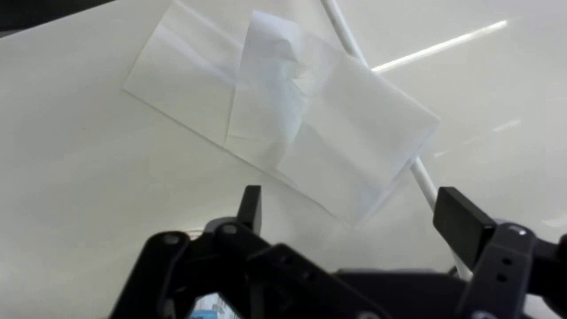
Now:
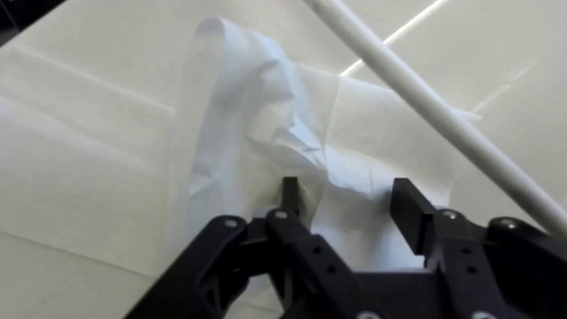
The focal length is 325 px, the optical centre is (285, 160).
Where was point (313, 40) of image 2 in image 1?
[329, 36]
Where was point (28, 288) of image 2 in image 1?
[129, 124]
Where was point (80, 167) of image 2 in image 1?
[180, 65]
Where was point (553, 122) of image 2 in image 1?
[456, 132]
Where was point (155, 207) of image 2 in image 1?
[213, 102]
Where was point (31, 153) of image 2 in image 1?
[157, 48]
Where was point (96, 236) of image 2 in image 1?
[175, 107]
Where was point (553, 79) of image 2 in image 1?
[463, 105]
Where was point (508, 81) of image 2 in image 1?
[435, 97]
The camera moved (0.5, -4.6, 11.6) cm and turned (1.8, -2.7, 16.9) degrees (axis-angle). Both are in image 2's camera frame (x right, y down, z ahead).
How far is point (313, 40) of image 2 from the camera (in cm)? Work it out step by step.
Match in image 1: (329, 36)
Lens distortion: small
Without the rotation = (329, 36) rotated by (-1.8, 2.7, -16.9) degrees = (308, 37)
Disparity in x = 308 - 313 = -5 px, too small to triangulate
Estimated depth ≈ 16.4 cm
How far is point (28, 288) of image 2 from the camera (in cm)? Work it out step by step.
Match in image 1: (129, 124)
Lens distortion: small
Without the rotation = (129, 124) rotated by (-1.8, 2.7, -16.9) degrees = (145, 178)
Disparity in x = 145 - 28 = 117 px
Pixels from centre = 145 - 285 = -140 px
Depth = (focal length × move right - pixels from centre × move ahead) / disparity = (325 × 0.5 - (-140) × 11.6) / 117 = (162.5 - (-1624)) / 117 = 1786.5 / 117 = 15.3 cm
